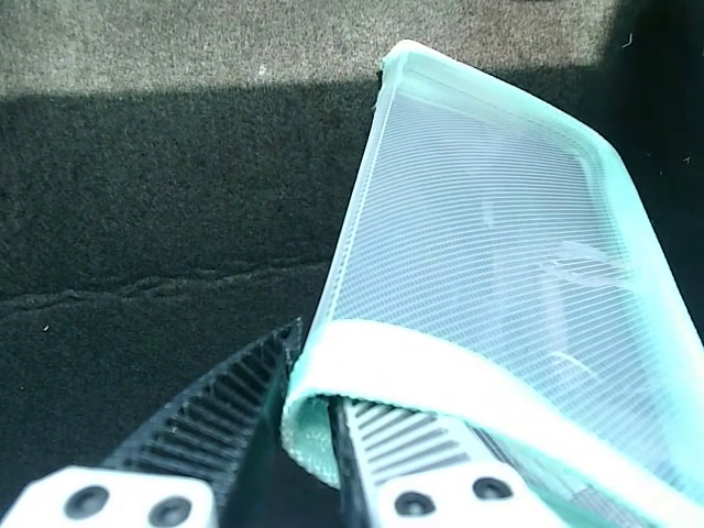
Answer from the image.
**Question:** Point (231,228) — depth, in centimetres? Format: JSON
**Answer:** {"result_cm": 25.4}

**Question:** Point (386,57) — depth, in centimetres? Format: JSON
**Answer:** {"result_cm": 25.1}

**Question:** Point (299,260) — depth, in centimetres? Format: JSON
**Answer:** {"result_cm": 25.5}

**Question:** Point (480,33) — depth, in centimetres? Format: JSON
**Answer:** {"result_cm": 25.3}

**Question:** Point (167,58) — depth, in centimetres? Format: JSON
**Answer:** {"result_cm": 24.7}

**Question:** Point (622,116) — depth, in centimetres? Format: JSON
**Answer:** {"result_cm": 26.3}

